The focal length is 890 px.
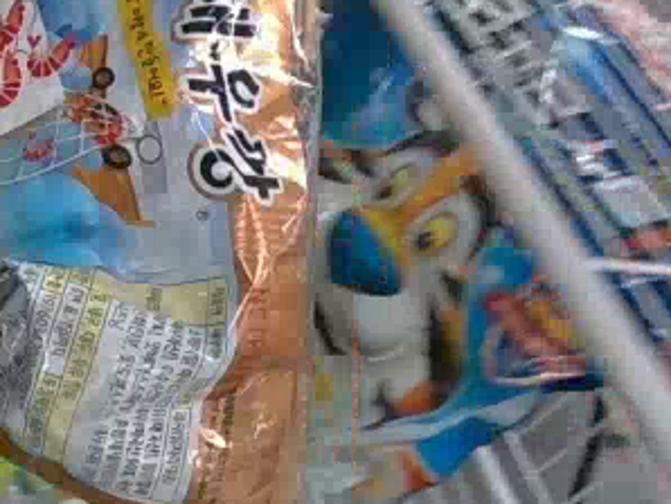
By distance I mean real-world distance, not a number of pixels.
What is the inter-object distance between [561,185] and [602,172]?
0.81 inches

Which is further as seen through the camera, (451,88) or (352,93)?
(352,93)

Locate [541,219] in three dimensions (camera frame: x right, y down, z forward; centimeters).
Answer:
(5.6, -0.9, 25.0)

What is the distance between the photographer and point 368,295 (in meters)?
0.46

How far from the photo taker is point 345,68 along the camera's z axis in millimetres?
499

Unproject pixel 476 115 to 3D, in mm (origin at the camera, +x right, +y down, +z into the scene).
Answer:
(41, -40, 270)

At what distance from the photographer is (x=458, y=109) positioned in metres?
0.27

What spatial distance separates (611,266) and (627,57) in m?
0.24

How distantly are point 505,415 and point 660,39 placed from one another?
0.685ft

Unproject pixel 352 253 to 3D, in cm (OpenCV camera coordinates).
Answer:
(0.8, 0.1, 47.2)

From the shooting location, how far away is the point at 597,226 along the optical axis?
416 mm

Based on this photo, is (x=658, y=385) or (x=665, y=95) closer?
(x=658, y=385)

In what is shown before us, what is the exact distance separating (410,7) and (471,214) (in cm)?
16.4

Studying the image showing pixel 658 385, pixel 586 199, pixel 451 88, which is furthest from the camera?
pixel 586 199

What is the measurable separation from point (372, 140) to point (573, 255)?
0.25m

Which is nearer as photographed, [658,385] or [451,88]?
[658,385]

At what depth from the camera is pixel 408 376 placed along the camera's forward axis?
449 millimetres

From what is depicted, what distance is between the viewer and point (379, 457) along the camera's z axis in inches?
19.22

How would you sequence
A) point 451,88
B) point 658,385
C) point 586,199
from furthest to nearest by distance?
point 586,199 > point 451,88 > point 658,385

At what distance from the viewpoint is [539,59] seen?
455 mm

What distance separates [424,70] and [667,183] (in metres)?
0.19

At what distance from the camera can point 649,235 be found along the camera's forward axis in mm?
414

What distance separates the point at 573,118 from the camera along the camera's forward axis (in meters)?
0.44
